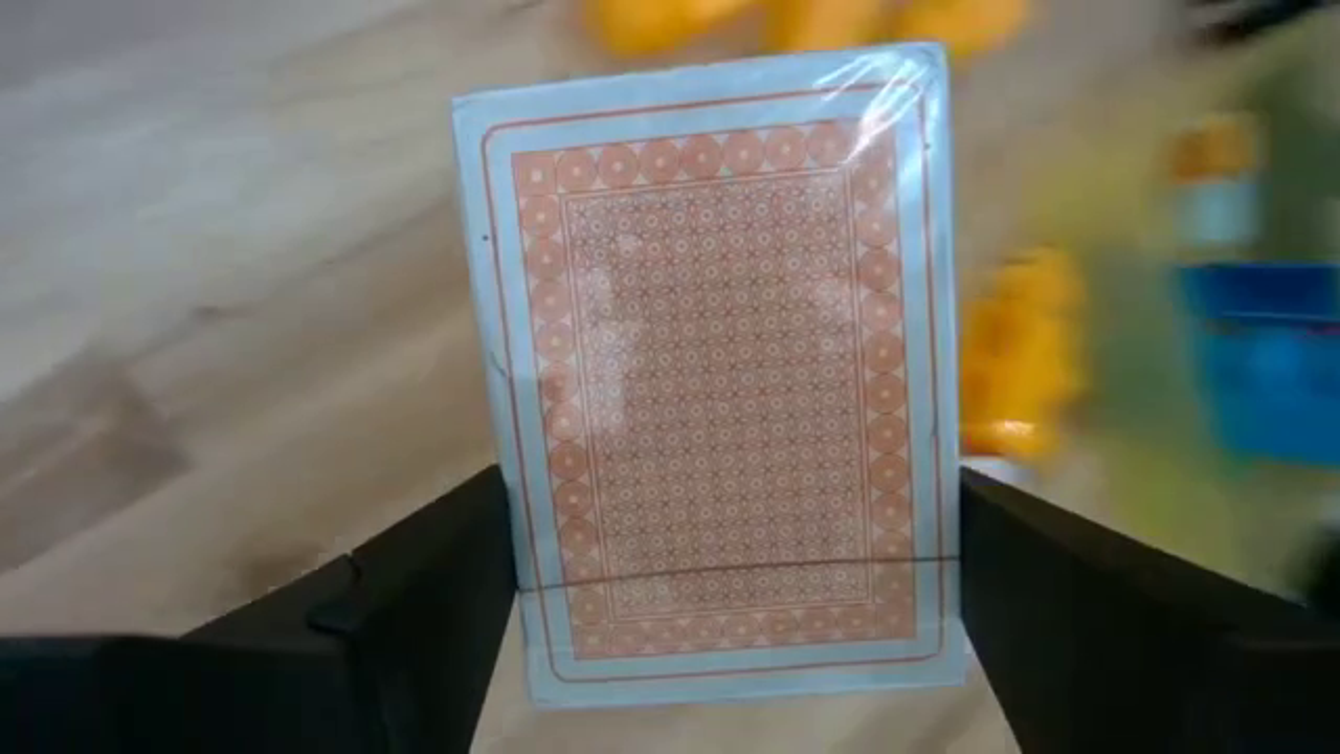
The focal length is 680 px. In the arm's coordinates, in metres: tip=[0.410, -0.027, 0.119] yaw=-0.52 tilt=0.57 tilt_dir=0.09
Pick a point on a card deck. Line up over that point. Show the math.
Card deck: at (723, 365)
Going straight down, the gripper lands at: (737, 501)
Error right in the picture ≈ -0.012 m
Error up in the picture ≈ 0.022 m
Picture right, in the arm's axes = (cos(yaw), sin(yaw)) = (cos(-0.52), sin(-0.52)) = (0.868, -0.497)
Picture up, in the arm's axes = (-sin(yaw), cos(yaw)) = (0.497, 0.868)
Move = error right * picture right + error up * picture up = -0.012 * (0.868, -0.497) + 0.022 * (0.497, 0.868) = (0.001, 0.025) m
Target = tip + move = (0.410, -0.027) + (0.001, 0.025) = (0.411, -0.002) m
Length of the move = sqrt(0.001^2 + 0.025^2) = 0.025 m
Lined up to begin with (within 0.02 m)? 0.025 >= 0.02, so no
